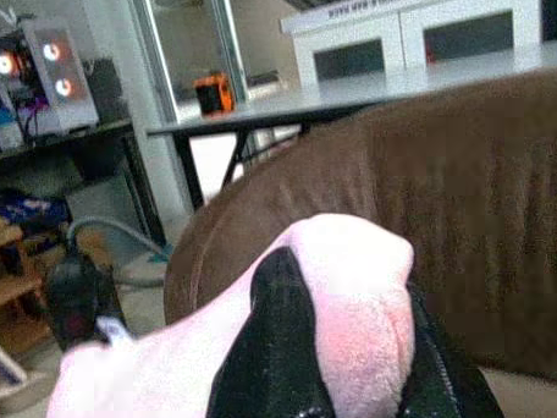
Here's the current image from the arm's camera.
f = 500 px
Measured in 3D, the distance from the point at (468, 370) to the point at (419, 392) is eight millimetres.
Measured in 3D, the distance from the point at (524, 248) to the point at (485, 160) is one hundred sixteen millimetres.
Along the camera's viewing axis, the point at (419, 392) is sixty millimetres out.
